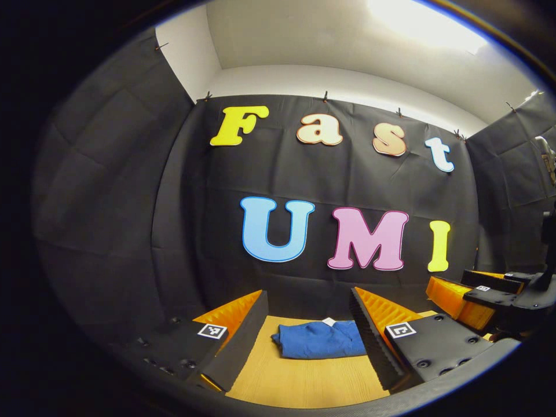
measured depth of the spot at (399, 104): 93.6 centimeters
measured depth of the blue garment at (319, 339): 49.7 centimeters
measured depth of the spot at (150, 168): 72.3 centimeters
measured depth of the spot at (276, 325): 64.4 centimeters
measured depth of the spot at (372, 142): 82.7 centimeters
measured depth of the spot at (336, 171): 81.7 centimeters
